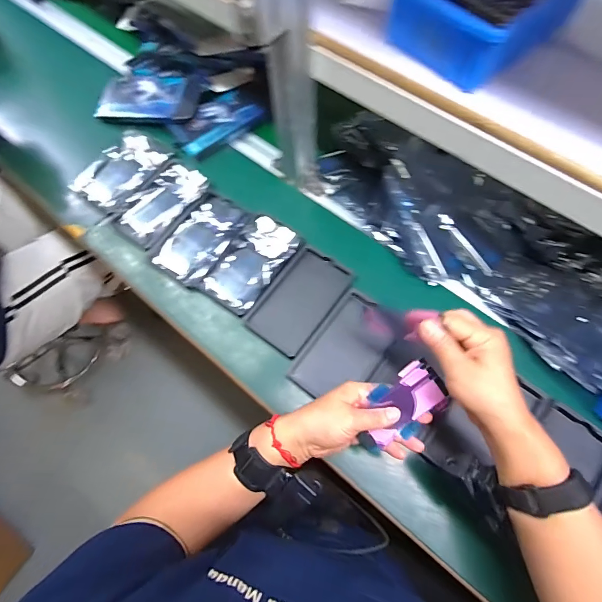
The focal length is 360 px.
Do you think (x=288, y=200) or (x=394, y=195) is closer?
(x=394, y=195)

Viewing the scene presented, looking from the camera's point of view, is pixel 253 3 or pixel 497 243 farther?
pixel 497 243

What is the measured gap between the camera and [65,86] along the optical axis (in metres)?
0.989

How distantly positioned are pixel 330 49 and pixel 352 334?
36.7cm

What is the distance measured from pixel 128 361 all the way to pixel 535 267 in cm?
119.2

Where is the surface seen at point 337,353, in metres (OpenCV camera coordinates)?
(0.053, 0.077, 0.534)

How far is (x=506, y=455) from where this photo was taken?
315 mm

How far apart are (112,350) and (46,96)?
0.749 meters

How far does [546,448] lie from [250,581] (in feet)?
0.850

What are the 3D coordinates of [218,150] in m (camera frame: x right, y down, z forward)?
(-0.148, -0.271, 0.654)

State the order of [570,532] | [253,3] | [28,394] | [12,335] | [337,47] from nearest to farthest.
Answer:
[570,532] < [253,3] < [337,47] < [12,335] < [28,394]

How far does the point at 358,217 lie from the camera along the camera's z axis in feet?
1.869

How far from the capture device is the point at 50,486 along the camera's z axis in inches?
47.02

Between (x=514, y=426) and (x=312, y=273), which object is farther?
(x=312, y=273)

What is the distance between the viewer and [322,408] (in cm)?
36.6

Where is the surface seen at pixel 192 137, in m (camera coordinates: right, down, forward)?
(-0.192, -0.289, 0.645)

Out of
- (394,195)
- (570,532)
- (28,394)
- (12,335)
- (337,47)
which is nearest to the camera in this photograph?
(570,532)

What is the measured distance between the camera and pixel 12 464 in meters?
1.162

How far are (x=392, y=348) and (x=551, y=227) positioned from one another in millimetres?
299

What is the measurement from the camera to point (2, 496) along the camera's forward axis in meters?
1.134

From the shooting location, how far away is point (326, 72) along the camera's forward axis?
45.6 centimetres

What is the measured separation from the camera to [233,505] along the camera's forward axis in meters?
0.376

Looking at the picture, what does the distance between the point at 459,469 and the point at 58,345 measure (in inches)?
48.60
